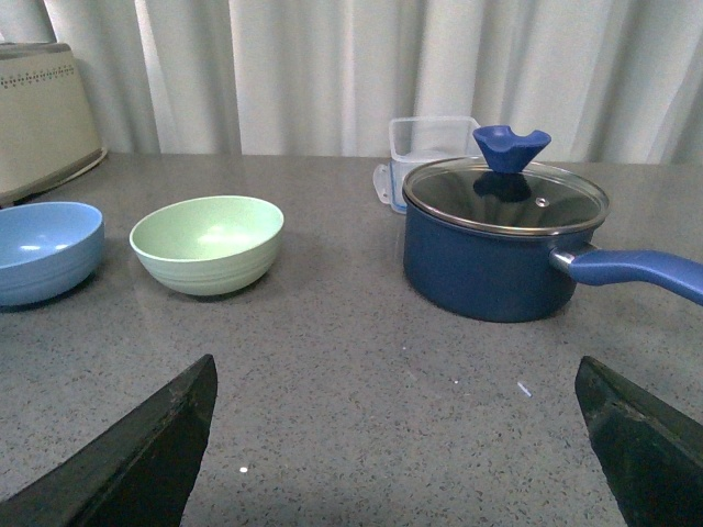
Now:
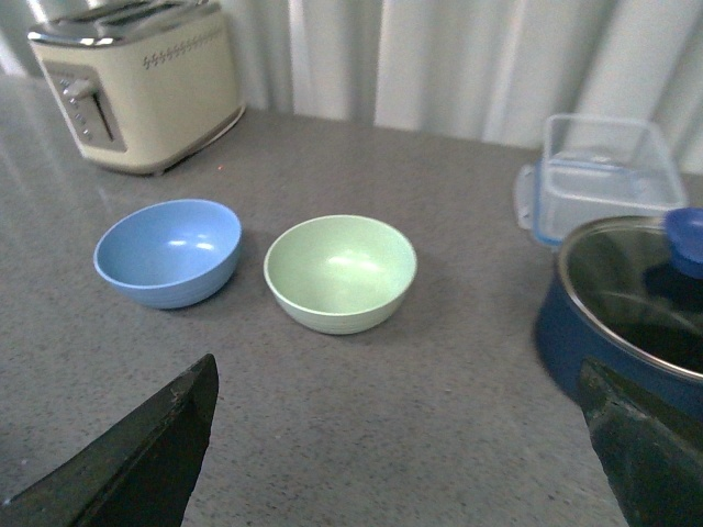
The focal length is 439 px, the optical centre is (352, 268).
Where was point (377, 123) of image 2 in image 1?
[244, 153]
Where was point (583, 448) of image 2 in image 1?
[459, 340]
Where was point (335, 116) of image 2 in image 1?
[202, 151]
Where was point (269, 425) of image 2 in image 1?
[146, 382]
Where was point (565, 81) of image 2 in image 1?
[399, 95]
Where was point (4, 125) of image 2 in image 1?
out of view
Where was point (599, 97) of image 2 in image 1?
[428, 104]
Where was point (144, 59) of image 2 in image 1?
out of view
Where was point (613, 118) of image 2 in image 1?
[443, 120]
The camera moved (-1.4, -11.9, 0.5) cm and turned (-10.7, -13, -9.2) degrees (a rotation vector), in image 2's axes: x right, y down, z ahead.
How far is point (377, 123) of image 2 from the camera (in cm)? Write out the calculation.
In image 1: (244, 153)
Lens distortion: small
With the camera's turn undone = (244, 153) rotated by (10.7, 13, 9.2) degrees = (369, 55)
Parallax in y = 55 - 123 = -68 px
Pixels from centre = 55 - 268 = -213 px
Depth = (focal length * move down - pixels from centre * move ahead) / parallax = (439 * (-11.9) - (-213) * 0.5) / (-68) = (-5224.1 - (-106.5)) / (-68) = -5117.6 / (-68) = 75.3 cm
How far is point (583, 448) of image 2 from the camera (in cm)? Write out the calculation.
In image 1: (459, 340)
Lens distortion: small
With the camera's turn undone = (459, 340) rotated by (10.7, 13, 9.2) degrees = (562, 285)
Parallax in y = 285 - 448 = -163 px
Pixels from centre = 285 - 268 = 17 px
Depth = (focal length * move down - pixels from centre * move ahead) / parallax = (439 * (-11.9) - 17 * 0.5) / (-163) = (-5224.1 - 8.5) / (-163) = -5232.6 / (-163) = 32.1 cm
